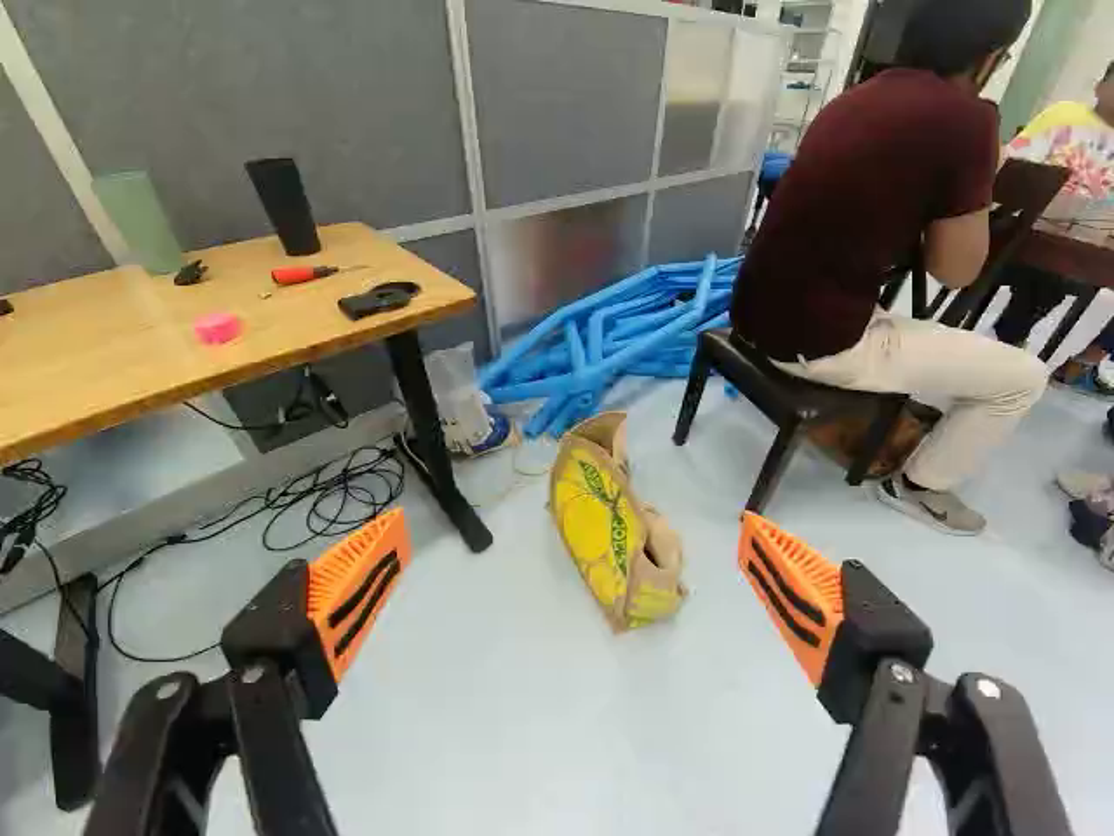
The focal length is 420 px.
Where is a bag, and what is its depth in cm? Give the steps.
Location: (611, 539)
Endpoints: (572, 428), (655, 622)
Span in the image = √((655 − 572)² + (622 − 428)²) = 211 px
Real span ≈ 50.3 cm
Depth = focal length × real span / span in the image = 420 × 50.3 / 211 = 100.1 cm
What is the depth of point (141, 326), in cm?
63.1
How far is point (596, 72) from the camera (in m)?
1.349
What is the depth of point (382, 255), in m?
0.880
